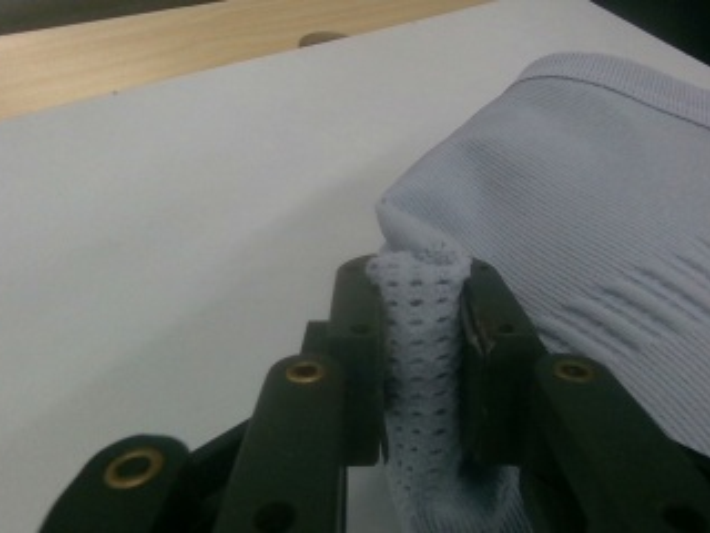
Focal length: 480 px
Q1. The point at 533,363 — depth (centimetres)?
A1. Looks like 7.4 centimetres.

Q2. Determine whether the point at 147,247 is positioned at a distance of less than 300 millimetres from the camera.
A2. yep

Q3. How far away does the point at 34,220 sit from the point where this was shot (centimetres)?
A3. Depth: 16.4 centimetres.

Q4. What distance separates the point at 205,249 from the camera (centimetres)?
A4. Maybe 16.9 centimetres.

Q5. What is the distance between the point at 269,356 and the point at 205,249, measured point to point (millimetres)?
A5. That's roughly 47 millimetres.

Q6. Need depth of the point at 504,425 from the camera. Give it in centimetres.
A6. About 7.8 centimetres.

